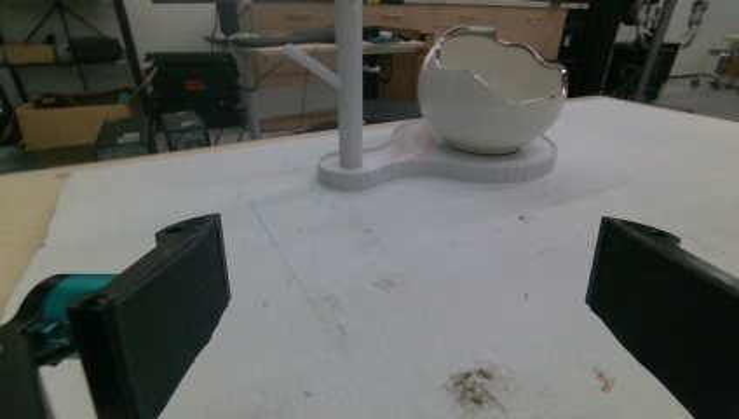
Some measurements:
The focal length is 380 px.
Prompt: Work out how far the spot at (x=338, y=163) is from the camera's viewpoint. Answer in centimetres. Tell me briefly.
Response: Along the camera's viewing axis, the spot at (x=338, y=163) is 33.0 centimetres out.

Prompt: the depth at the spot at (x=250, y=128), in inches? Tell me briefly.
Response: In this image, the depth of the spot at (x=250, y=128) is roughly 70.9 inches.

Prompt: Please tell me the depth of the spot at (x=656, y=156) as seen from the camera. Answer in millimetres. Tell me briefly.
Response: The camera is separated from the spot at (x=656, y=156) by 418 millimetres.

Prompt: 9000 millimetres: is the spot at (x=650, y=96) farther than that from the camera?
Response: No

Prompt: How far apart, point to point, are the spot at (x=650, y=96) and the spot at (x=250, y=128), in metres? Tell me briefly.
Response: The spot at (x=250, y=128) lies at a distance from the spot at (x=650, y=96) of about 3.915 metres.

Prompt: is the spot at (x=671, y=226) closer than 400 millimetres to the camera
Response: Yes

